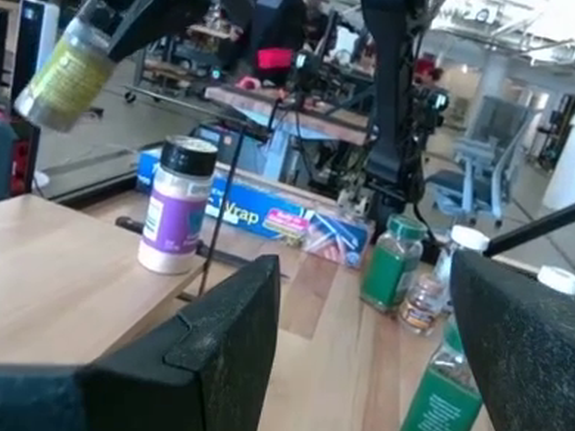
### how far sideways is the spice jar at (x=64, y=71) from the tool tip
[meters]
0.198 meters left

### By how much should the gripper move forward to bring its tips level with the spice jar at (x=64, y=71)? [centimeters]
26.3 centimeters

